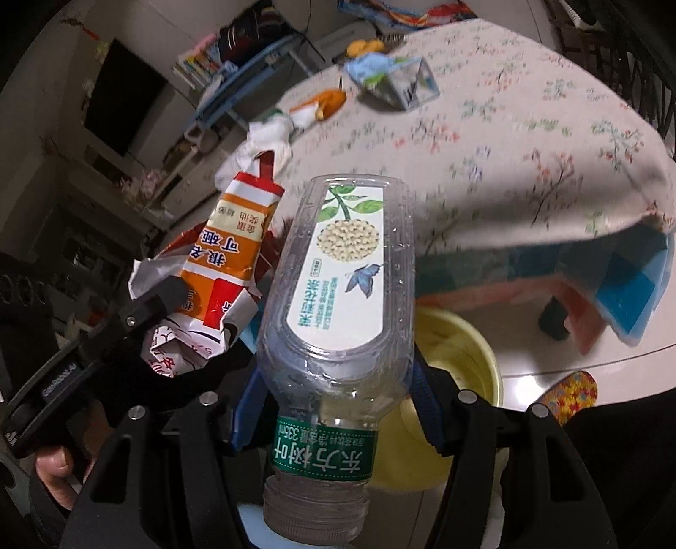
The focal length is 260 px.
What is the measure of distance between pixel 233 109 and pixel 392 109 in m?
1.712

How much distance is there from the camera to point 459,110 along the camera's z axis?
152mm

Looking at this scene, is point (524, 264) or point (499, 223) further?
point (524, 264)

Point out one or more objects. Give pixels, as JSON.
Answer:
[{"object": "empty clear plastic bottle", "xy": [338, 295]}, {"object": "yellow bin", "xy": [460, 350]}]

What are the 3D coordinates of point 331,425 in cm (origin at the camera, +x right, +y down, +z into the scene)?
(-0.2, 4.5, 7.4)

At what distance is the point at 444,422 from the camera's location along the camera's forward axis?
0.066m

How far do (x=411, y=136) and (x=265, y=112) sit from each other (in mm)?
1602

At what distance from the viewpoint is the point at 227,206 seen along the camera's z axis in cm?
13.0

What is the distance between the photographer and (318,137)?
257mm

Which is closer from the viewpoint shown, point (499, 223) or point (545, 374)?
point (499, 223)

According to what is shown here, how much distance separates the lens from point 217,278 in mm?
131

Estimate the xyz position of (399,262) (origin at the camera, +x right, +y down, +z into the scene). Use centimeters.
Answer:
(2.3, -0.8, 9.4)

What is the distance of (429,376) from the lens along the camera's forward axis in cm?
8.5

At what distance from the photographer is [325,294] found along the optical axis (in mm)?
88

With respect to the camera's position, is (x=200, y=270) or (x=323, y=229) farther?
(x=200, y=270)

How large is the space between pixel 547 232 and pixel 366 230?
12.7 centimetres

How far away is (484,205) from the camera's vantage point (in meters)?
0.128

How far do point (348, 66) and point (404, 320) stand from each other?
11.81 inches
